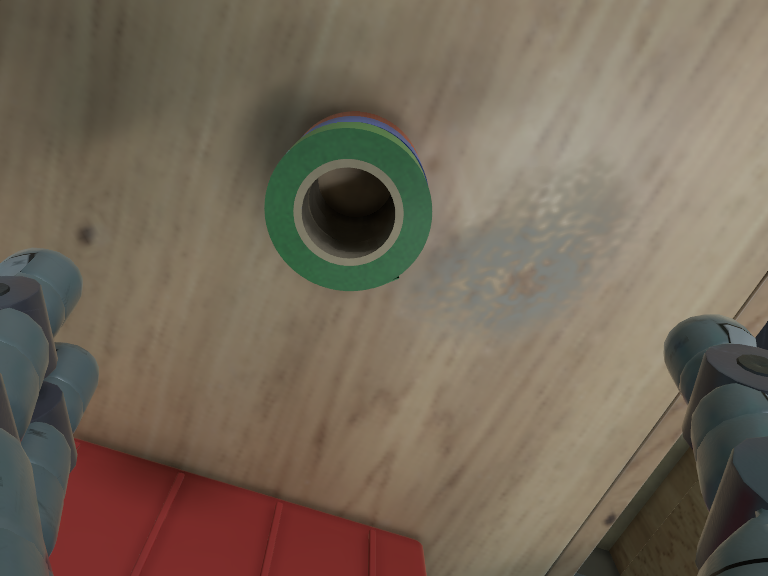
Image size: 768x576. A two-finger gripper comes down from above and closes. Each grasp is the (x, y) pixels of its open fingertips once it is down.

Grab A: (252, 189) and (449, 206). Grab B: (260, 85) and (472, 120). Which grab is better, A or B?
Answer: A

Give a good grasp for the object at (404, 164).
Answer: [[251, 175], [449, 212]]

